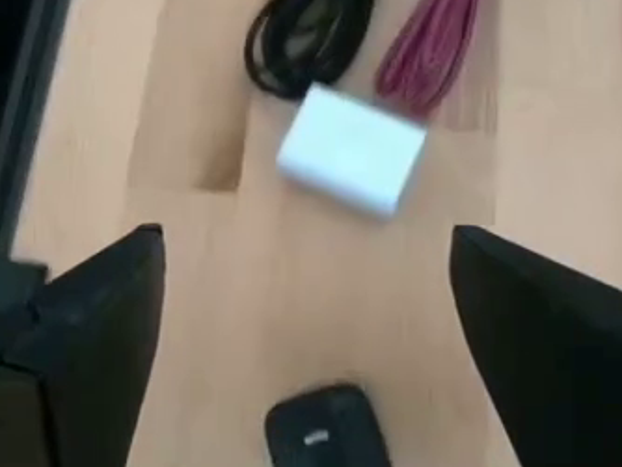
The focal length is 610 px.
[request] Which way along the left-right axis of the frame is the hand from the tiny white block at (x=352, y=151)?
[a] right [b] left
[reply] [b]
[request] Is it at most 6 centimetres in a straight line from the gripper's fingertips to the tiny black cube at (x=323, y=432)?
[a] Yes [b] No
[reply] [b]
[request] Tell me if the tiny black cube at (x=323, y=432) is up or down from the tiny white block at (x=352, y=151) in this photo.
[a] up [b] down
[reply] [b]
